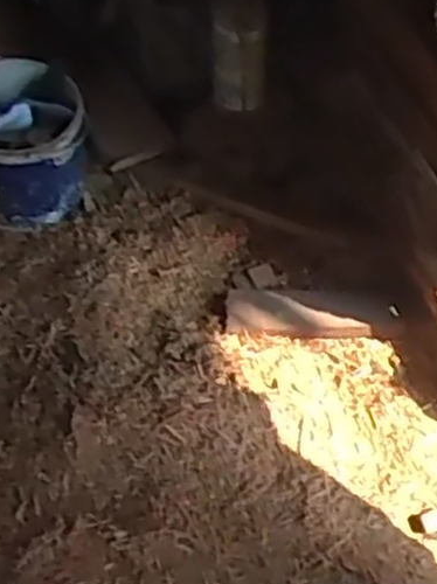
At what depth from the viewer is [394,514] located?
109.8 centimetres

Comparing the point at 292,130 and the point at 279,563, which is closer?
the point at 279,563

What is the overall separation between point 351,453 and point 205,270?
0.372 meters

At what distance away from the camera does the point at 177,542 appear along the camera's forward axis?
110.5 cm

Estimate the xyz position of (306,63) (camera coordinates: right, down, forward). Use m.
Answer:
(0.155, -0.398, 1.530)

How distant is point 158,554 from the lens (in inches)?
43.14

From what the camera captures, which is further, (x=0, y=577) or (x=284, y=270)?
(x=284, y=270)

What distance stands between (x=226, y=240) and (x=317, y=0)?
406 millimetres

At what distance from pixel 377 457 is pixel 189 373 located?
27.8 cm

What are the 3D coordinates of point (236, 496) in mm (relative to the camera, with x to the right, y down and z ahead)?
(24, 267, 1137)

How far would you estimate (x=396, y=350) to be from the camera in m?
1.228

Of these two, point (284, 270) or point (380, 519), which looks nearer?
point (380, 519)

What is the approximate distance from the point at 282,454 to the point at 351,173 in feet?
1.519

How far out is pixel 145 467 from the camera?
1.172m

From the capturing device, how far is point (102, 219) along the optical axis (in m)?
1.424

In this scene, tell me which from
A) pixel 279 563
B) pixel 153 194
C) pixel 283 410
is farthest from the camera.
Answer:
pixel 153 194

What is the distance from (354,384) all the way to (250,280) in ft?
0.793

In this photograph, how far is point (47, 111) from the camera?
137.1cm

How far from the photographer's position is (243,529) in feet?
3.649

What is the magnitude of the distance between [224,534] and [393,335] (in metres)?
0.368

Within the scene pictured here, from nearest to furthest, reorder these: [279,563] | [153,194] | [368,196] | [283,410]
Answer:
[279,563] → [283,410] → [368,196] → [153,194]

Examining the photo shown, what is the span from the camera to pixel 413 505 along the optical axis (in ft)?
3.606

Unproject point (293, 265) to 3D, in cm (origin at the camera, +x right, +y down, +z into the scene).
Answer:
(11.6, -4.0, 134.2)
